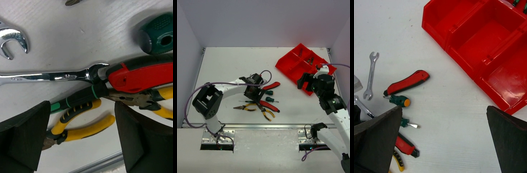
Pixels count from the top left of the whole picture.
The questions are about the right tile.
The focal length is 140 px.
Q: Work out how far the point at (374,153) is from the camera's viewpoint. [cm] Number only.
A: 9.3
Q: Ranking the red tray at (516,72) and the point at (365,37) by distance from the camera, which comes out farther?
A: point at (365,37)
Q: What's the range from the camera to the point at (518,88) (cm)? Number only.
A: 34.0
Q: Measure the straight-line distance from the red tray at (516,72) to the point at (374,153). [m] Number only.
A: 0.357
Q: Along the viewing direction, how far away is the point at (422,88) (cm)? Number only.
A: 42.0
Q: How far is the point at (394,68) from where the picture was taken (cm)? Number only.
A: 46.6
